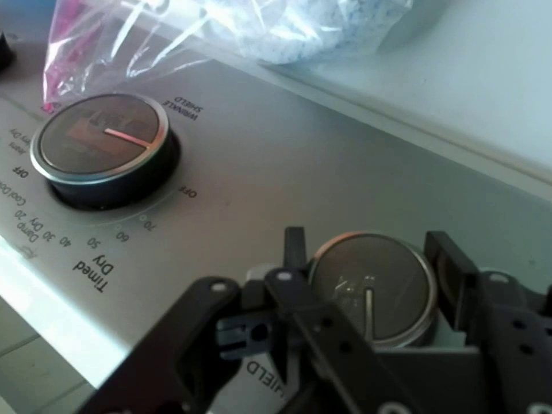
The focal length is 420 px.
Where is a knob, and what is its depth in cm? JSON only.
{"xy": [106, 150], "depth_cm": 20.3}
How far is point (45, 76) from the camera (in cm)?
23.5
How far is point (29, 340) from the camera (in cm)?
47.5
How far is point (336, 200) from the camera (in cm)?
20.4
